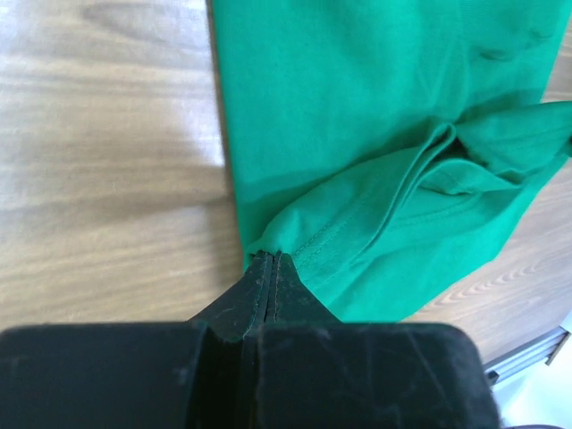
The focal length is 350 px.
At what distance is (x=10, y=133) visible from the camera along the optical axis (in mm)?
119

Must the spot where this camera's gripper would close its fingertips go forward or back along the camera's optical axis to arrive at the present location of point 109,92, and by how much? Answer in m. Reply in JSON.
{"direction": "back", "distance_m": 0.024}

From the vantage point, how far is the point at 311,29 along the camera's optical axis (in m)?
0.149

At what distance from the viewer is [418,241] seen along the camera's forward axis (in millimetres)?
240

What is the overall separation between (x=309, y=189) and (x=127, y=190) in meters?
0.089

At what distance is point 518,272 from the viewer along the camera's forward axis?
1.304 ft

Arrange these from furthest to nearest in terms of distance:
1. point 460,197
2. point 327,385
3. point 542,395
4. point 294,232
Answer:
point 542,395 → point 460,197 → point 294,232 → point 327,385

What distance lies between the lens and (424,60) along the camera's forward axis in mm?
186

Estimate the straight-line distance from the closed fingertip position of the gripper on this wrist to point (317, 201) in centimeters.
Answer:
4.7

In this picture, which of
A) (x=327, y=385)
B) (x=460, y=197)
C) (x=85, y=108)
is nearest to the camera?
(x=327, y=385)

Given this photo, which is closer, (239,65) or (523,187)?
(239,65)

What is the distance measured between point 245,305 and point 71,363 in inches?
2.25

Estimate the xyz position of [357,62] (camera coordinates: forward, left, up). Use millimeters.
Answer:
(166, -33, 75)

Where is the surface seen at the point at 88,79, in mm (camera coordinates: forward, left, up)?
(121, 70, 49)

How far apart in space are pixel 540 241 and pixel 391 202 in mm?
289

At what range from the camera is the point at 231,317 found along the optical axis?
3.11 inches

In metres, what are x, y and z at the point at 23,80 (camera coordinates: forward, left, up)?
(0.113, 0.086, 0.045)

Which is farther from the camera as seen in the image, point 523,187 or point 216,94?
point 523,187

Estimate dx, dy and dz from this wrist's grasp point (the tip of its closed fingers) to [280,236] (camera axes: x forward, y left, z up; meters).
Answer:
(0.024, -0.002, 0.008)

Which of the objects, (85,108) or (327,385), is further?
(85,108)

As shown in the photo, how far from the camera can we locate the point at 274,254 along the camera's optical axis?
5.42 inches

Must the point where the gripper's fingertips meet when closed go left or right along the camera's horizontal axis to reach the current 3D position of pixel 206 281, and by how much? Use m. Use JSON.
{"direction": "left", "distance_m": 0.039}

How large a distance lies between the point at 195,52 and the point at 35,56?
52mm

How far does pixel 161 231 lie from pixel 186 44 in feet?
0.267

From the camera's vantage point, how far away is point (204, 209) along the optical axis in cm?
16.9

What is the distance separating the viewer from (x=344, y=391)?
0.030m
